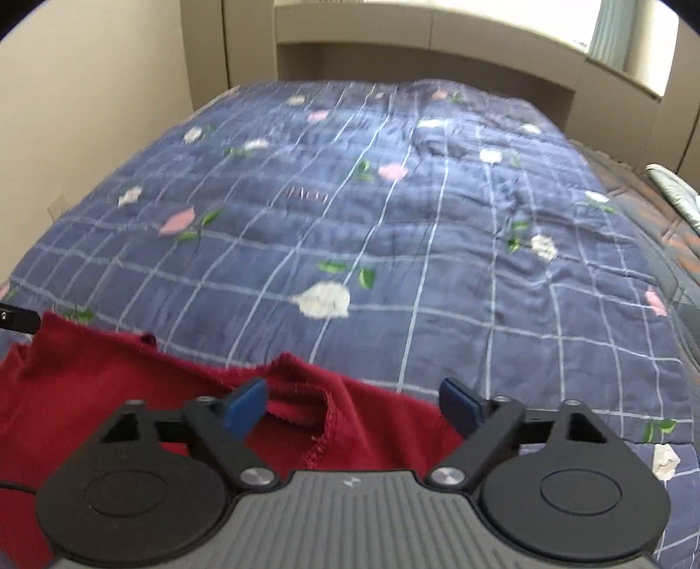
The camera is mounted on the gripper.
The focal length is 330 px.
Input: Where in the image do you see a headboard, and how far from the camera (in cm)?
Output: (x=415, y=57), 129.0 cm
